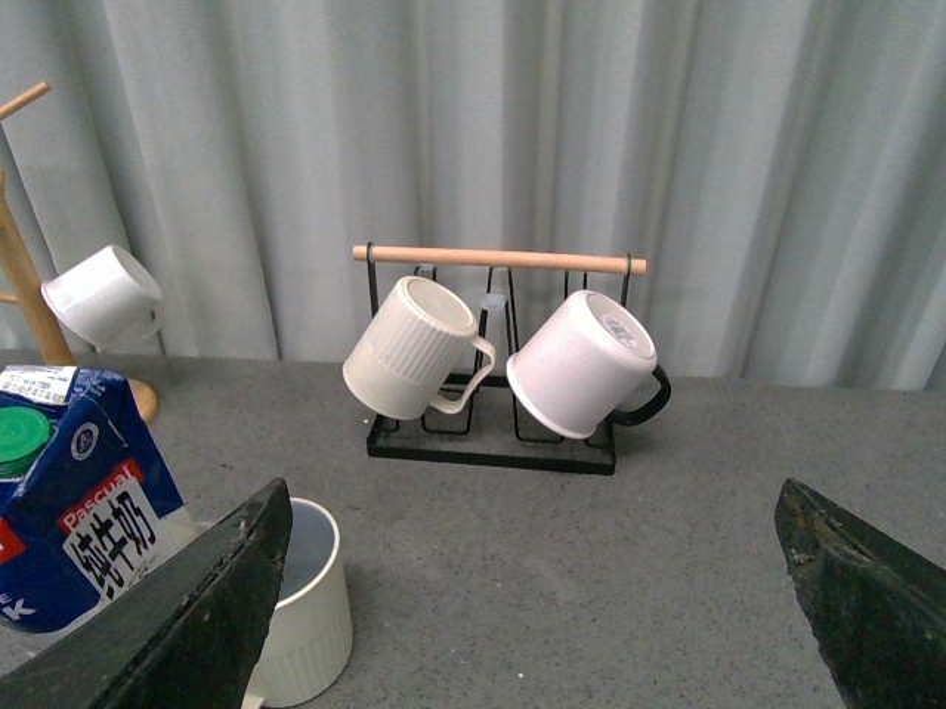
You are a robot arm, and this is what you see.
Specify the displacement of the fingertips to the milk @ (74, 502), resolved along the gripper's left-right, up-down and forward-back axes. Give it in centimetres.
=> Move the gripper 15.7 centimeters left, 8.5 centimeters down and 8.6 centimeters forward.
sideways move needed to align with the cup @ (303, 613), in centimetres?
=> About 9.7 centimeters left, I think.
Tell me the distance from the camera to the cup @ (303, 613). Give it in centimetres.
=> About 30.5 centimeters.
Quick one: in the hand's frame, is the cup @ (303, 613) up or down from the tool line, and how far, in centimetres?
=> Approximately 19.7 centimeters down.
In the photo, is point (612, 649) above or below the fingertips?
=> In the photo, point (612, 649) is below the fingertips.
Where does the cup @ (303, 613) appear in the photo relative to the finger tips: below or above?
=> The cup @ (303, 613) appears below the finger tips in the photo.
